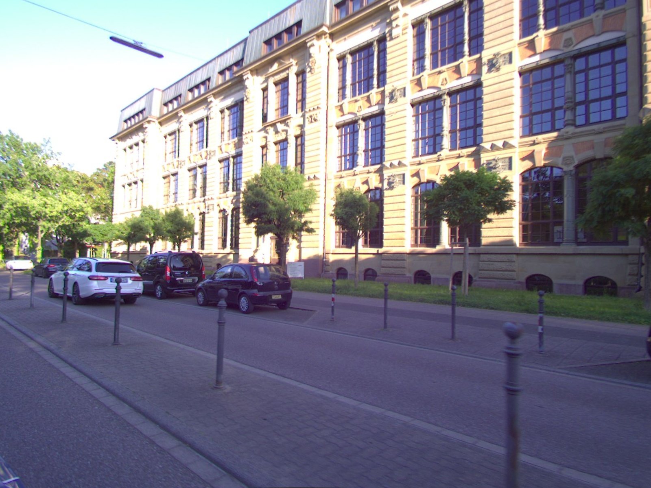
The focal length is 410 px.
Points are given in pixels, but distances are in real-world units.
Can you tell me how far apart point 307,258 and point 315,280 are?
4.33m

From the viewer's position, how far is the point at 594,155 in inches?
684

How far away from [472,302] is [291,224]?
10.1m

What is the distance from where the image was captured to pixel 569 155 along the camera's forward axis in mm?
17964

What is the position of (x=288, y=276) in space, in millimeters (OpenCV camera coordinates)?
(-1129, 964, 12295)

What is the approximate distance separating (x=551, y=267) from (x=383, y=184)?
32.1 ft

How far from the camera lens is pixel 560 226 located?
19.5m

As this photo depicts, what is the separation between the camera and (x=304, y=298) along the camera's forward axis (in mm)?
15255

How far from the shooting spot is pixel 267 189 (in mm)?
20635

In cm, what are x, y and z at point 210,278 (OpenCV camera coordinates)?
(-369, 108, 1281)

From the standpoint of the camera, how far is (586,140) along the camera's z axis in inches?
691

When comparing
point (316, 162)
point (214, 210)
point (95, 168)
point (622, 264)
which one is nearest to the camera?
point (622, 264)

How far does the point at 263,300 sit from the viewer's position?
11.4 m

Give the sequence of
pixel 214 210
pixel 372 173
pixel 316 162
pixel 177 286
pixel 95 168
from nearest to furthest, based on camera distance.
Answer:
pixel 177 286, pixel 372 173, pixel 316 162, pixel 214 210, pixel 95 168

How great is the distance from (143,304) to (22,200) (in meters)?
27.4

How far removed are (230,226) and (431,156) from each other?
19209 millimetres

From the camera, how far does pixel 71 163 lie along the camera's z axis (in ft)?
143

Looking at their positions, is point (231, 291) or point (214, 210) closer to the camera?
point (231, 291)

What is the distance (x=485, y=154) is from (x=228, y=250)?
22.1m

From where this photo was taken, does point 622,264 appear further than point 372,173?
No

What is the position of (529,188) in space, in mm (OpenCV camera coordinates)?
(9583, -2534, 19775)

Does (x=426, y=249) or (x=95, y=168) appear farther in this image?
(x=95, y=168)

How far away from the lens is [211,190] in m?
36.6
